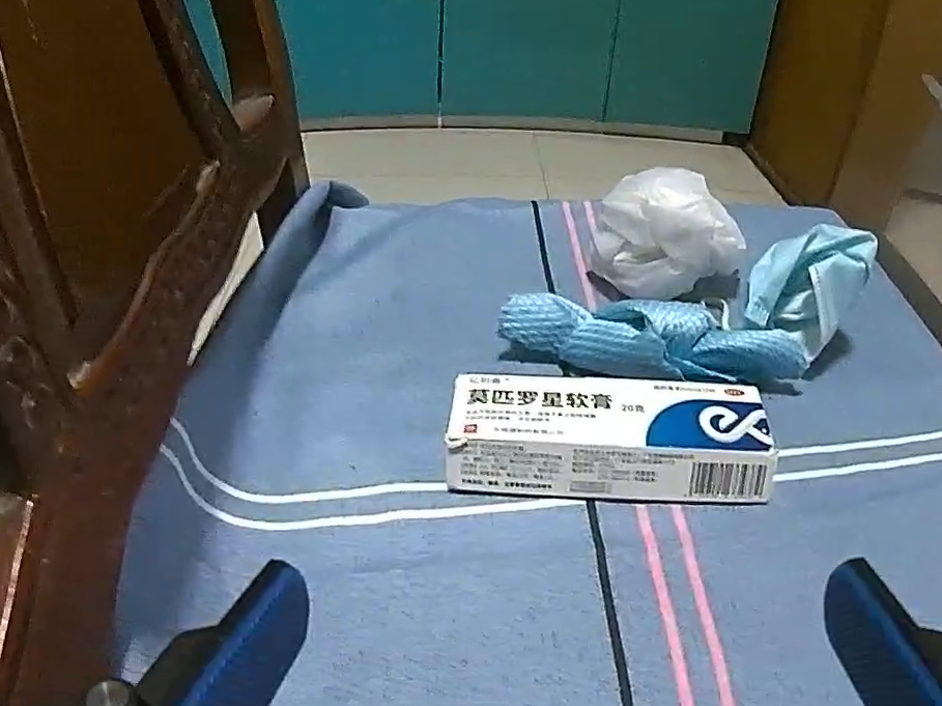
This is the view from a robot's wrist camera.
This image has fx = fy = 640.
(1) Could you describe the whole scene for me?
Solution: A blue-grey cloth with white, pink and black stripes covers a flat surface beside carved dark wood on the left. A small medicine box, a twisted blue rag, a crumpled white plastic bag and a light-blue face mask lie on it, with two dark blue gripper fingers at the lower edges. Teal panels and a pale tiled floor are visible in the background.
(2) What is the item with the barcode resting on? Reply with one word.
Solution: Cloth
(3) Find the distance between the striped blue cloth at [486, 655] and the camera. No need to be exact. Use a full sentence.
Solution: In this image, the depth of the striped blue cloth at [486, 655] is roughly 20 centimeters.
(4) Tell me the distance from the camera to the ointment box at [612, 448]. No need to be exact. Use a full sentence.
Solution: The ointment box at [612, 448] is at a depth of 24 centimeters.
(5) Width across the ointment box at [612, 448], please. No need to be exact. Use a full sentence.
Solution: Edge to edge, the ointment box at [612, 448] spans 5 centimeters.
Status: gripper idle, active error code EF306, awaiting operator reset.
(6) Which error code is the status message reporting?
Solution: Error code EF306
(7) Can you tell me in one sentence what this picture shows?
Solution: A white and blue ointment box with Chinese writing sits on a blue striped cloth, with a twisted blue rag, a crumpled white bag and a light-blue face mask behind it.
